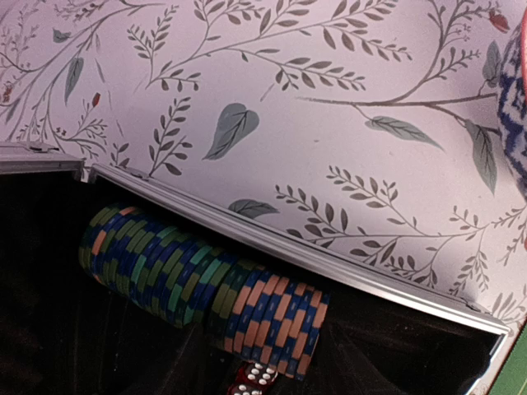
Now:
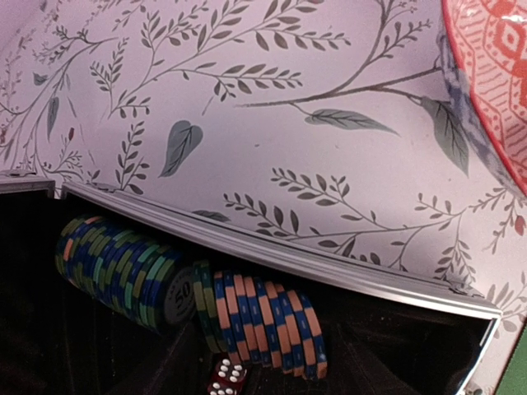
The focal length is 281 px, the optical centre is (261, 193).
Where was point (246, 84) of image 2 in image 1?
[310, 78]
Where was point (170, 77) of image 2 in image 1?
[226, 56]
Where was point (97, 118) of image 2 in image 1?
[132, 86]
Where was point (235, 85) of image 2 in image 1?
[298, 77]
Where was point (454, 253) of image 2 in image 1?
[474, 262]
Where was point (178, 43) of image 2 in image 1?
[238, 22]
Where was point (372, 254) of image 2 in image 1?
[409, 257]
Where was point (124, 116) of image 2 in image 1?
[166, 88]
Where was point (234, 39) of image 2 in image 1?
[300, 31]
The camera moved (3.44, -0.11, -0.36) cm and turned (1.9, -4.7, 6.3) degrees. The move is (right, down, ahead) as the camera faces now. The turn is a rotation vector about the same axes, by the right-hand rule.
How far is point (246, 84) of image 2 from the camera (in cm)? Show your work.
Same point in image 1: (310, 78)
Lens distortion: too large to triangulate
Depth by eye: about 12.6 cm
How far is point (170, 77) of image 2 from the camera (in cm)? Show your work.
Same point in image 1: (226, 56)
Lens distortion: too large to triangulate
Depth by eye: about 13.5 cm
